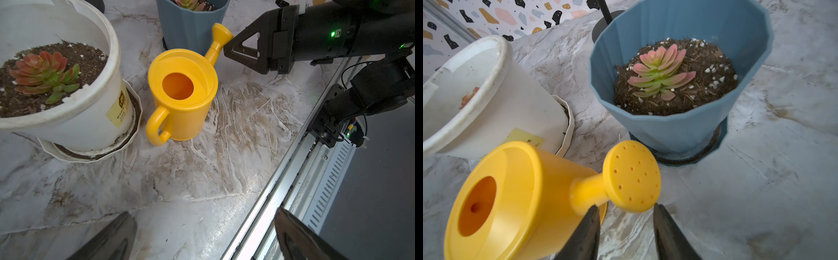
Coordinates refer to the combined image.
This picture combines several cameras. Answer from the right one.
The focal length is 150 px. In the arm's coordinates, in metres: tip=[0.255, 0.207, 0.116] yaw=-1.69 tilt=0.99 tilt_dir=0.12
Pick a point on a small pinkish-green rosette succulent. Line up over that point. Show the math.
Small pinkish-green rosette succulent: at (661, 74)
Going straight down, the gripper lands at: (628, 212)
Error right in the picture ≈ 0.031 m
Error up in the picture ≈ 0.112 m
Picture right, in the arm's axes = (cos(yaw), sin(yaw)) = (cos(-1.69), sin(-1.69)) = (-0.119, -0.993)
Picture up, in the arm's axes = (-sin(yaw), cos(yaw)) = (0.993, -0.119)
Move = error right × picture right + error up × picture up = 0.031 × (-0.119, -0.993) + 0.112 × (0.993, -0.119) = (0.108, -0.044) m
New position = tip + move = (0.255, 0.207) + (0.108, -0.044) = (0.363, 0.163) m
Distance to move = √(0.108² + (-0.044)²) = 0.117 m
Lined up before the move (within 0.02 m)? 0.117 ≥ 0.02, so no
